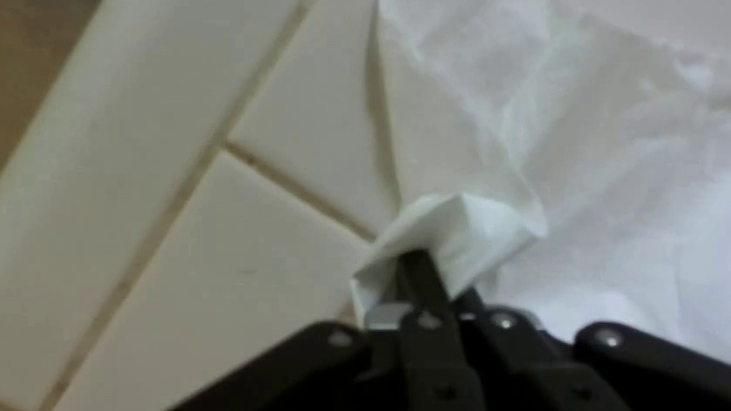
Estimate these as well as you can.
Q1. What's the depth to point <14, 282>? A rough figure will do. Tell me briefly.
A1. It's 6 inches away.

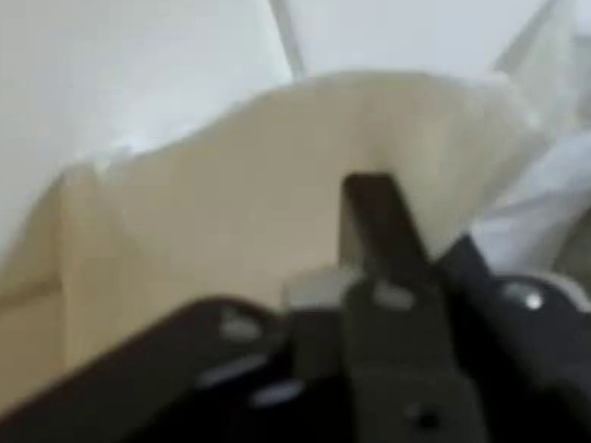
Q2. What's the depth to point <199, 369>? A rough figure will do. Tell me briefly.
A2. It's 4 inches away.

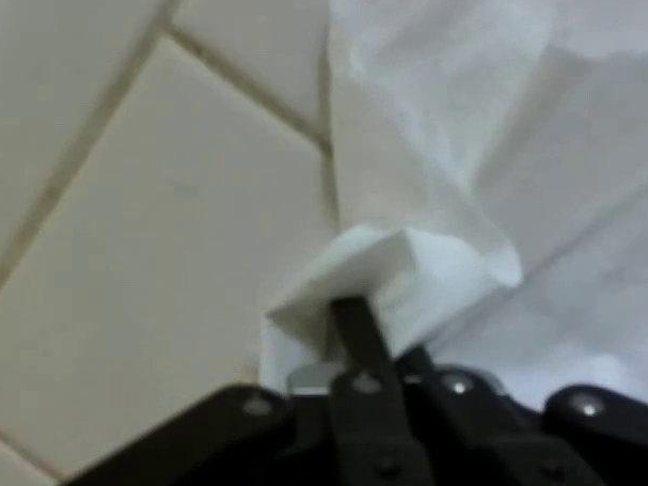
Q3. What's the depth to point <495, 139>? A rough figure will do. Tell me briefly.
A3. It's 6 inches away.

